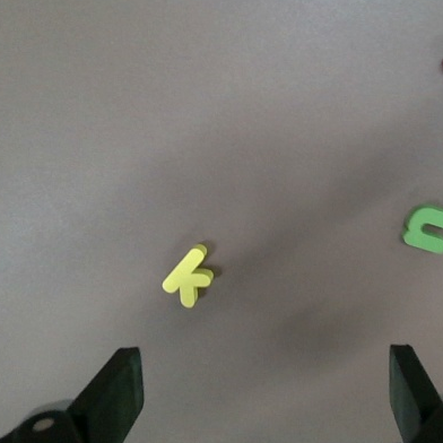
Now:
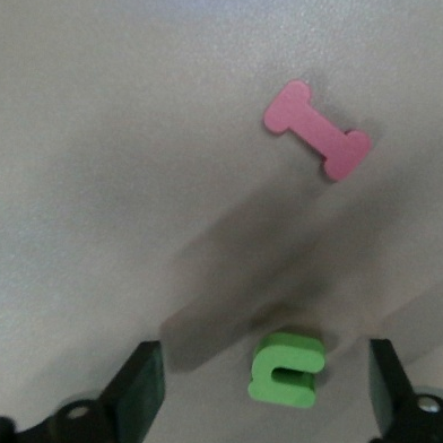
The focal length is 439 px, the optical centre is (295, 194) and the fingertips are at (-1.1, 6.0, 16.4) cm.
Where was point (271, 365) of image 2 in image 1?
[421, 221]
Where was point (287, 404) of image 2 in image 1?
[428, 249]
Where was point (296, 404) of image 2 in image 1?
[434, 250]
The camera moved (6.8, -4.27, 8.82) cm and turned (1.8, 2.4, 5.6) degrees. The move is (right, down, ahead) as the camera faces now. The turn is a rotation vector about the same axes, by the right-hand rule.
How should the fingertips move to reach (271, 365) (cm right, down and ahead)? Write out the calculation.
In image 1: (421, 221)
Lens distortion: small
Without the rotation = (421, 221) rotated by (-1.8, -2.4, -5.6) degrees = (404, 223)
Disparity in y = 223 - 365 = -142 px
Pixels from centre = 223 - 194 = 29 px
Depth = (focal length * move down - pixels from centre * move ahead) / disparity = (439 * (-4.27) - 29 * 8.82) / (-142) = (-1874.53 - 255.78) / (-142) = -2130.31 / (-142) = 15.0 cm
Right of the camera = (x - centre x) * depth / focal length = (271 - 295) * 15.0 / 439 = -0.8 cm
Down from the camera = (y - centre y) * depth / focal length = (365 - 194) * 15.0 / 439 = 5.8 cm
From the fingertips = (right, down, depth) - fingertips = (-0.8, 5.8, 15.0) - (-1.1, 6.0, 16.4) = (0.3, -0.2, -1.4) cm
Is that point where the fingertips would close? yes
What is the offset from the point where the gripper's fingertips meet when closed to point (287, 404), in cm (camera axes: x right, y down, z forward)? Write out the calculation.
In image 1: (428, 249)
Lens distortion: small
Without the rotation = (428, 249) rotated by (-1.8, -2.4, -5.6) degrees = (414, 250)
Disparity in y = 250 - 404 = -154 px
Pixels from centre = 250 - 194 = 56 px
Depth = (focal length * move down - pixels from centre * move ahead) / disparity = (439 * (-4.27) - 56 * 8.82) / (-154) = (-1874.53 - 493.92) / (-154) = -2368.45 / (-154) = 15.4 cm
Right of the camera = (x - centre x) * depth / focal length = (287 - 295) * 15.4 / 439 = -0.3 cm
Down from the camera = (y - centre y) * depth / focal length = (404 - 194) * 15.4 / 439 = 7.4 cm
From the fingertips = (right, down, depth) - fingertips = (-0.3, 7.4, 15.4) - (-1.1, 6.0, 16.4) = (0.8, 1.4, -1.0) cm
Is that point where the fingertips would close? maybe
